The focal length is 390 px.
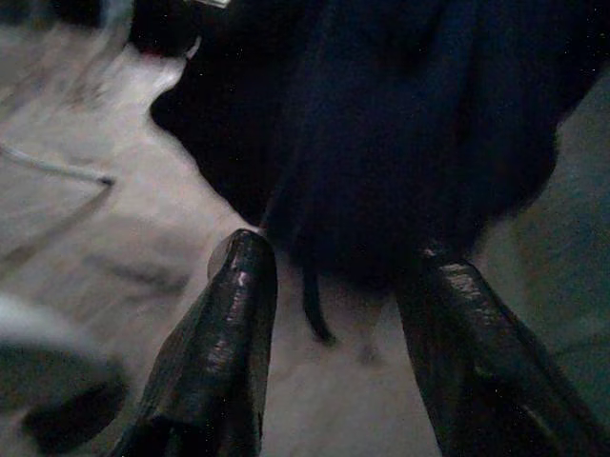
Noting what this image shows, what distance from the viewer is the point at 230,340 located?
0.195 feet

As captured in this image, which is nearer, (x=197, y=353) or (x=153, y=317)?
(x=197, y=353)

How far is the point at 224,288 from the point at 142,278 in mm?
849

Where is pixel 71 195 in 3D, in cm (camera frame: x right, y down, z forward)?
(-58.6, -6.8, 95.9)

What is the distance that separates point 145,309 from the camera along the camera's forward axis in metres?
0.805

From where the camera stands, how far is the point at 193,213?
944 mm

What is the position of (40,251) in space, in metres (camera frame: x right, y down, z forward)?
(-0.601, 0.066, 0.866)

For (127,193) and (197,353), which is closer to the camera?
(197,353)

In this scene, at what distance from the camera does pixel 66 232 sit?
35.27 inches

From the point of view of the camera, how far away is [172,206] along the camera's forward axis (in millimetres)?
955

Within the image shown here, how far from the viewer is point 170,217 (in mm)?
933

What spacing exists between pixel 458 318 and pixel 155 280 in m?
0.859

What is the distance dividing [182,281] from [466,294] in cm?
83.4

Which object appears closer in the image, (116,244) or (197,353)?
(197,353)

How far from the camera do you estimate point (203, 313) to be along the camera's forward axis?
0.069m

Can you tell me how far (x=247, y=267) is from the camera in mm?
77

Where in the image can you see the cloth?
(419, 143)

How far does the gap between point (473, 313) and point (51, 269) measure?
3.232 ft
